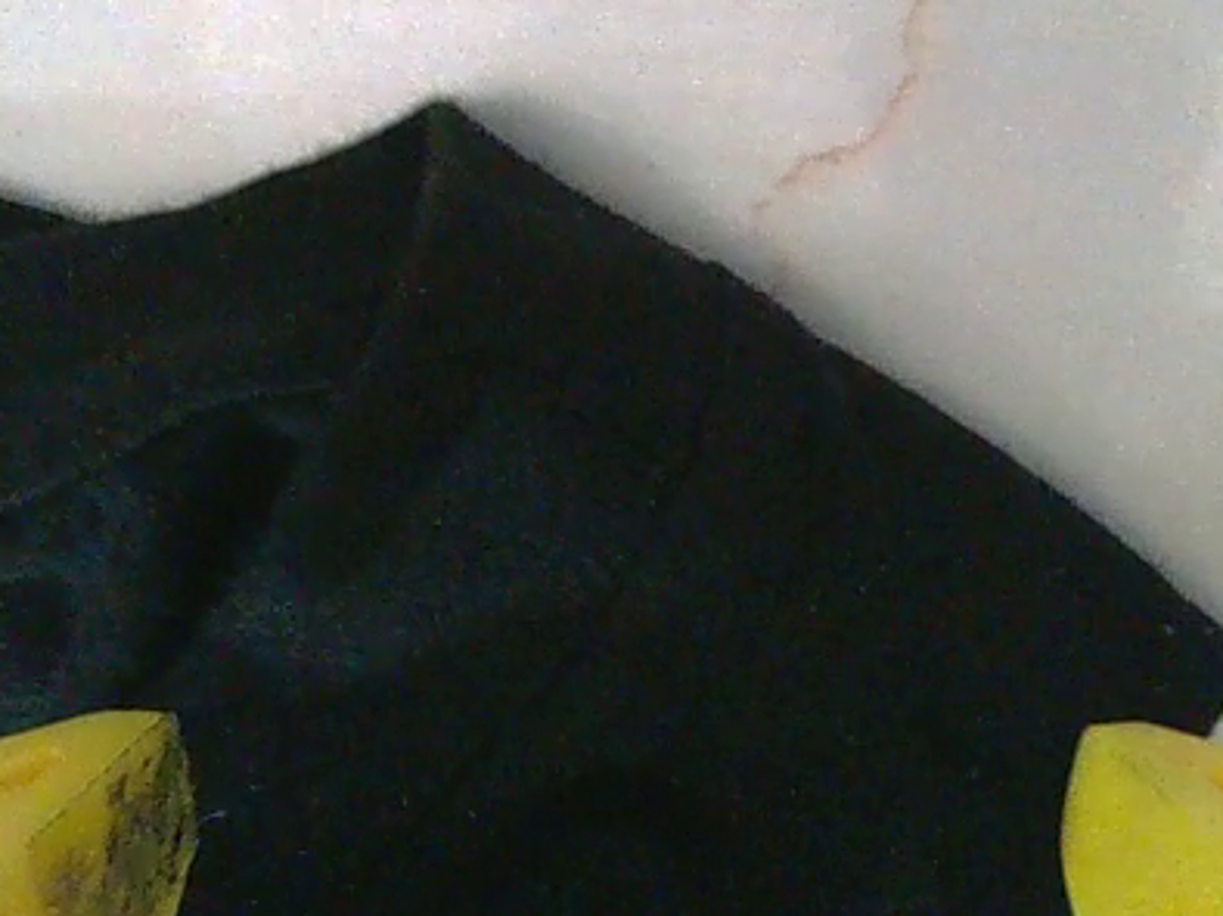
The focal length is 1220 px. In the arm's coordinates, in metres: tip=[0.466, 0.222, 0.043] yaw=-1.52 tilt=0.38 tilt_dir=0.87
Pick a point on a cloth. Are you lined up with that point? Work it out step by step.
Cloth: pixel (628, 672)
Where the gripper would land: (650, 732)
Error right in the image ≈ -0.002 m
Error up in the image ≈ 0.005 m
Image right, in the arm's axes = (cos(yaw), sin(yaw)) = (cos(-1.52), sin(-1.52)) = (0.051, -0.999)
Image up, in the arm's axes = (-sin(yaw), cos(yaw)) = (0.999, 0.051)
Move = error right × image right + error up × image up = -0.002 × (0.051, -0.999) + 0.005 × (0.999, 0.051) = (0.005, 0.002) m
Goal = tip + move = (0.466, 0.222) + (0.005, 0.002) = (0.471, 0.224) m
Distance to move = √(0.005² + 0.002²) = 0.005 m
Lined up (within 0.02 m)? 0.005 < 0.02, so yes
